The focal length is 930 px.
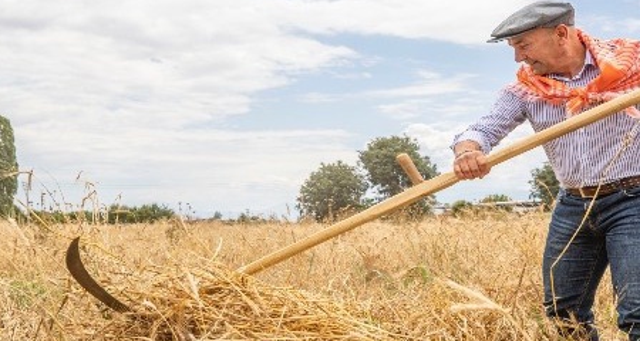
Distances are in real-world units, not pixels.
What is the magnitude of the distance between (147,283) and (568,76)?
6.38 ft

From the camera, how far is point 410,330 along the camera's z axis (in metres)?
3.81

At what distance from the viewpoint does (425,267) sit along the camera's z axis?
247 inches

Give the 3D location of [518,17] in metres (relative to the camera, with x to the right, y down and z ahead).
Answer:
(0.81, -0.63, 3.78)

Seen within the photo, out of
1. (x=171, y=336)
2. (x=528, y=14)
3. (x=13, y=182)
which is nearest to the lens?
(x=171, y=336)

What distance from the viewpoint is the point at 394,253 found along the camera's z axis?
8.07 m

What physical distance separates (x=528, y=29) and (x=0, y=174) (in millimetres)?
2216

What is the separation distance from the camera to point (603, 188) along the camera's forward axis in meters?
3.73

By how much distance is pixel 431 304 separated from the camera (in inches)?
159

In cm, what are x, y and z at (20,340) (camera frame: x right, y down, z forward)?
(-117, 66, 369)

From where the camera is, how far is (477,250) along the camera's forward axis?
23.0 feet

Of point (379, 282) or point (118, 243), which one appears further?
point (379, 282)

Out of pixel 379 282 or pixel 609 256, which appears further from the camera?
pixel 379 282

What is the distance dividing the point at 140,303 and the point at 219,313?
29 cm

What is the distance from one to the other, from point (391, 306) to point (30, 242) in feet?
5.45

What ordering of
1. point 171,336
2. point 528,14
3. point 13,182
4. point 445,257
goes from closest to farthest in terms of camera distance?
point 171,336, point 528,14, point 445,257, point 13,182

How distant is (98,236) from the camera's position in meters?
3.59

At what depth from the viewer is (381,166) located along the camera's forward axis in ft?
158

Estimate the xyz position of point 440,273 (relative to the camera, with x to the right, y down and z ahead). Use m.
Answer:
(0.84, 0.72, 6.50)

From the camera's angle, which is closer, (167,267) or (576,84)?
(167,267)

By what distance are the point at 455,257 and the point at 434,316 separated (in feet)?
10.5

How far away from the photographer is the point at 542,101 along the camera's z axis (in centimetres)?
399

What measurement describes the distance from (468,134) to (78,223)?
66.1 inches
